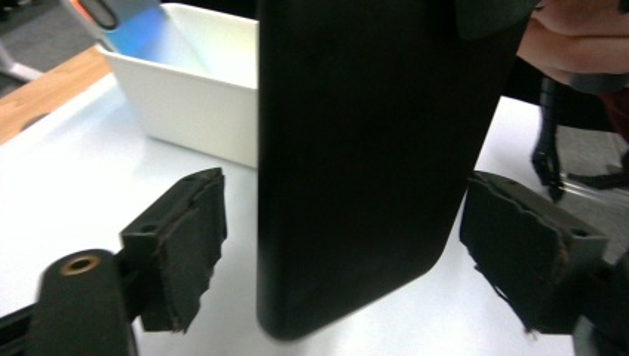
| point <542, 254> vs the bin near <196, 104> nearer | point <542, 254> |
